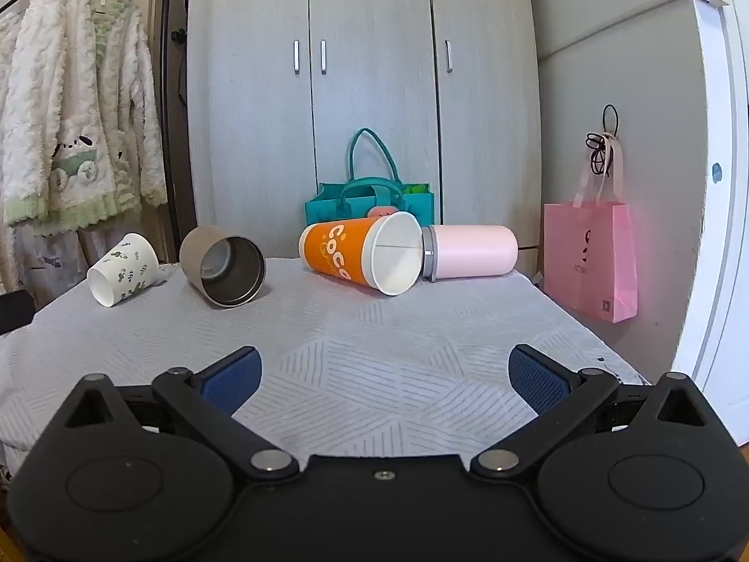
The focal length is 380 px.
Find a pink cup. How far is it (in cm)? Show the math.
Pixel: (454, 250)
Opposite edges: (470, 225), (470, 276)
Apparent size = 276 - 225 = 51 px
Physical size ≈ 5.9 cm
Depth = focal length * physical size / apparent size = 380 * 5.9 / 51 = 44.0 cm
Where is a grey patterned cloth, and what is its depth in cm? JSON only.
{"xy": [365, 373], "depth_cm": 25.9}
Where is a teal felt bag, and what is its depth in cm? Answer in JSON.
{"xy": [322, 206], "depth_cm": 84.6}
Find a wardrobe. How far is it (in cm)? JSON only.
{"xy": [334, 19], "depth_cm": 89.7}
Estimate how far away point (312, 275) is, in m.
0.462
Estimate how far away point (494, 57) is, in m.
1.008
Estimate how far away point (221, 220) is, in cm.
100.0
